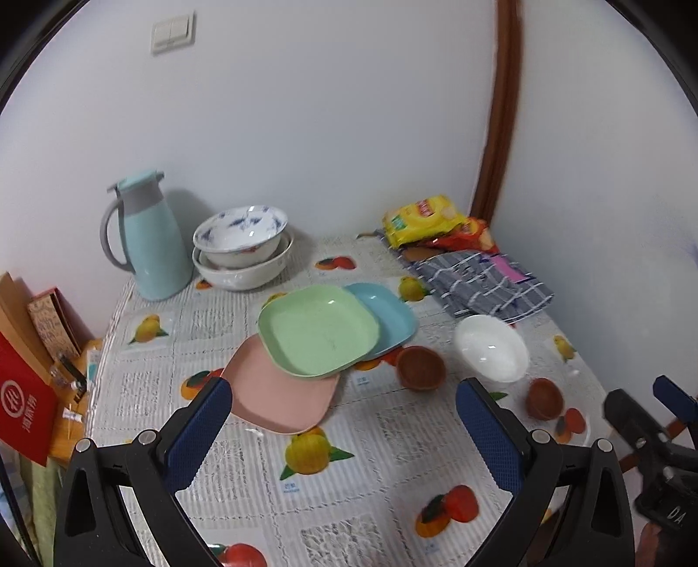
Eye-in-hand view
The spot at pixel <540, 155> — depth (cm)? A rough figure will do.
Around 47 centimeters.
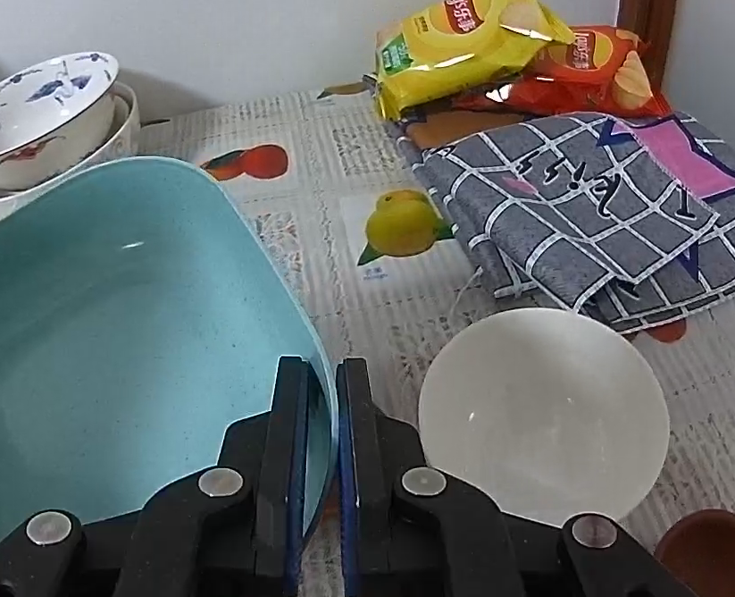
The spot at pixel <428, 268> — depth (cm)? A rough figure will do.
Around 38 centimeters.
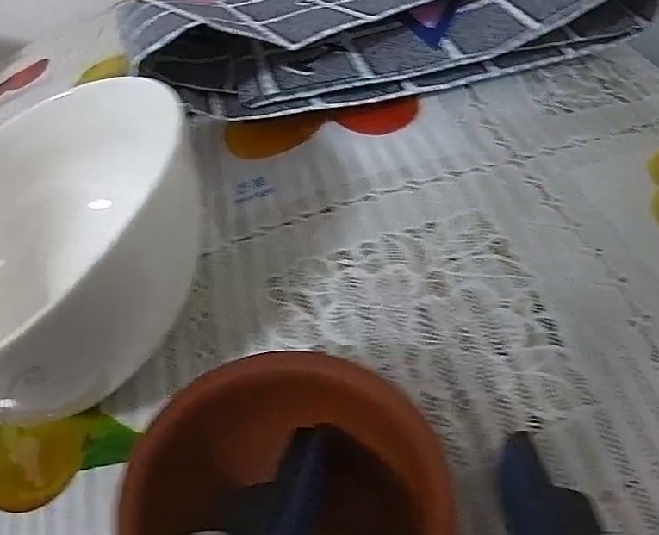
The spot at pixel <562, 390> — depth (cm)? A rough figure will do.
Around 12 centimeters.
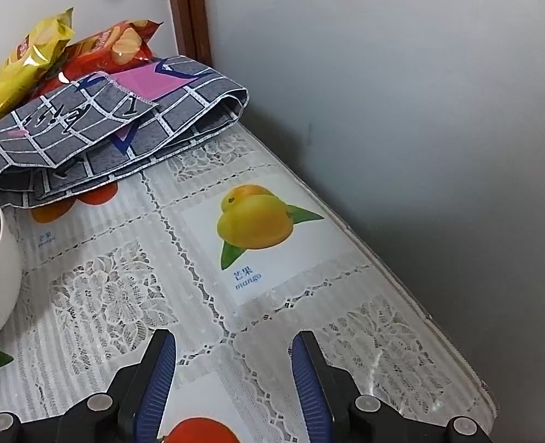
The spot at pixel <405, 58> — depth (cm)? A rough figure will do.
Around 26 centimeters.
